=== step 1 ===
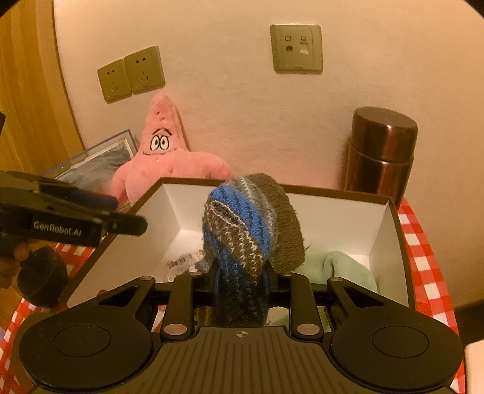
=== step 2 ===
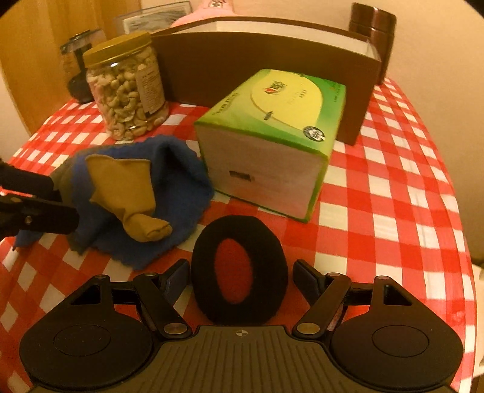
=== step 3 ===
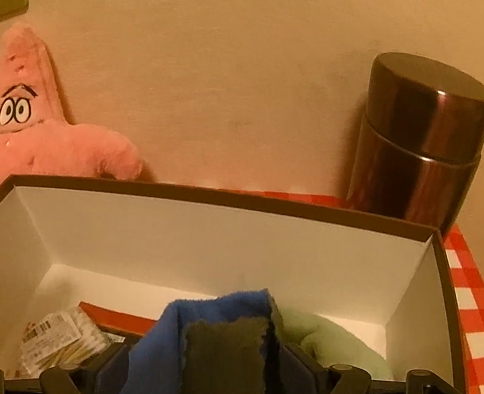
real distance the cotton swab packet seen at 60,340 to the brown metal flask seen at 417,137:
31.7 centimeters
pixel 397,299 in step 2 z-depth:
6.8 centimeters
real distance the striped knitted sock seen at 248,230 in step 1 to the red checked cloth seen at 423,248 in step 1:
36.4 centimeters
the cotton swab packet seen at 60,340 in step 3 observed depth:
24.0 centimeters
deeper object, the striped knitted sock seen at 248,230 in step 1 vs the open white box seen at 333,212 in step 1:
The open white box
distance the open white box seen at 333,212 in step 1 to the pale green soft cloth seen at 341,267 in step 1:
7.5 centimeters
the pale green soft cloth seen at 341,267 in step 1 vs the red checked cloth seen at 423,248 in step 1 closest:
The pale green soft cloth
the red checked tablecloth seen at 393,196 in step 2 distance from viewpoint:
20.4 centimeters
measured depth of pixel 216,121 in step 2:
14.9 centimeters
